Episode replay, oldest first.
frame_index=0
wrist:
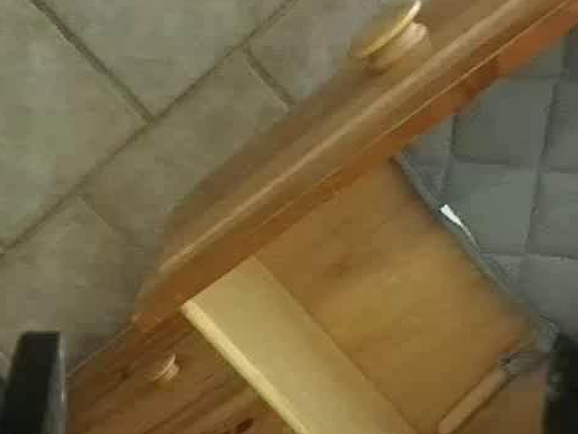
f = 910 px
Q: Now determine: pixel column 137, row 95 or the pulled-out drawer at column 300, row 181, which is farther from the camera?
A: Pixel column 137, row 95, I'd say.
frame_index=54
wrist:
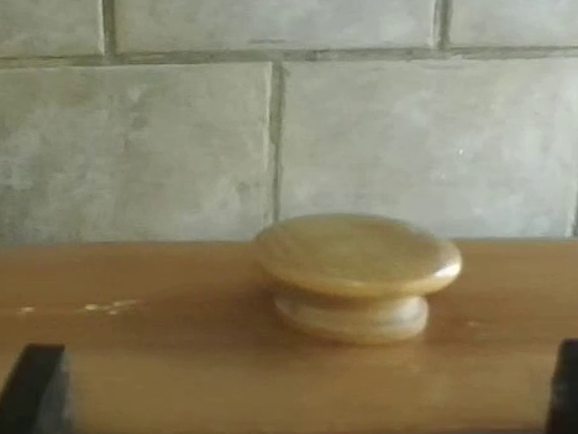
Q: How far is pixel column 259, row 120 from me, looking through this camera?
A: That's 85.7 centimetres.
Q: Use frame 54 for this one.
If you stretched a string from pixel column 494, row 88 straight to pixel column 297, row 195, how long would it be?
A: I get 20.5 centimetres.
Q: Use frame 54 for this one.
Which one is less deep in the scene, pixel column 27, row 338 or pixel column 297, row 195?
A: Pixel column 27, row 338 is closest.
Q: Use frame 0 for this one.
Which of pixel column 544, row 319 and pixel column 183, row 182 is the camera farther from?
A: Pixel column 183, row 182 is the more distant one.
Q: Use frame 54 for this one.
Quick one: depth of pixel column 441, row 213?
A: 92.1 centimetres, roughly.
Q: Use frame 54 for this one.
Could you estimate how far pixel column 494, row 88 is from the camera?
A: The depth is 88.9 centimetres.
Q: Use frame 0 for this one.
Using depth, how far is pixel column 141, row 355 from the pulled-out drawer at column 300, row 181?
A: That's roughly 82.0 centimetres.
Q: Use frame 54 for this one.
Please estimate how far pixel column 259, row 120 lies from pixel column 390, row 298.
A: I get 67.4 centimetres.
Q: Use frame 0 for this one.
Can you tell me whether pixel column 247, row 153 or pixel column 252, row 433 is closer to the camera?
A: Looks like pixel column 247, row 153.
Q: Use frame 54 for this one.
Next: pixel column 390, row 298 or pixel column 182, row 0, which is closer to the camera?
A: pixel column 390, row 298
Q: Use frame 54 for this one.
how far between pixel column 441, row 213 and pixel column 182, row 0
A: About 32.6 centimetres, straight-line.
